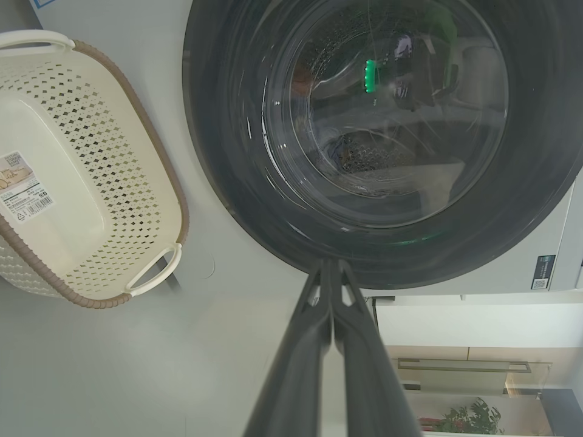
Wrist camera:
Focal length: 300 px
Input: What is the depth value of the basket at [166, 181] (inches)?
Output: 18.0in
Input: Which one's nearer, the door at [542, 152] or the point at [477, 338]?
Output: the door at [542, 152]
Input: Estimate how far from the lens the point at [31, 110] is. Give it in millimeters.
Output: 406mm
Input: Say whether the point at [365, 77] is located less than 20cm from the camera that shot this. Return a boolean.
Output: false
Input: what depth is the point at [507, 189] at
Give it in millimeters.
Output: 322mm
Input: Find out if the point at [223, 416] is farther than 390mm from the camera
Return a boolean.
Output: true
